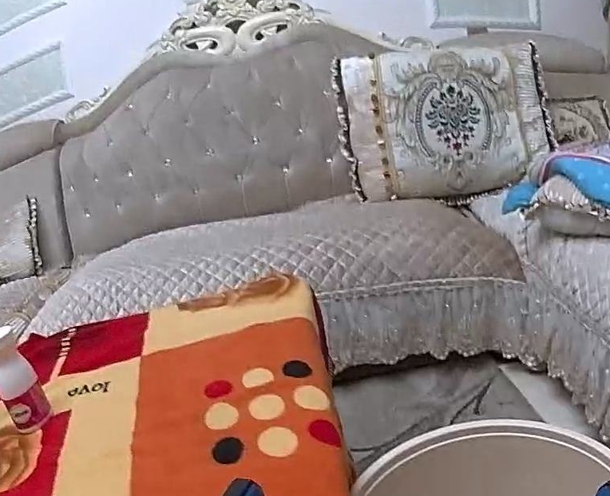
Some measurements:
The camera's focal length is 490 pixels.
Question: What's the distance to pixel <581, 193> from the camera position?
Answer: approximately 97 cm

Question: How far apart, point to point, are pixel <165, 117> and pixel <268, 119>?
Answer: approximately 37 cm

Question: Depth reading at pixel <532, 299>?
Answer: approximately 112 cm

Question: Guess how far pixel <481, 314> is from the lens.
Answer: approximately 119 cm

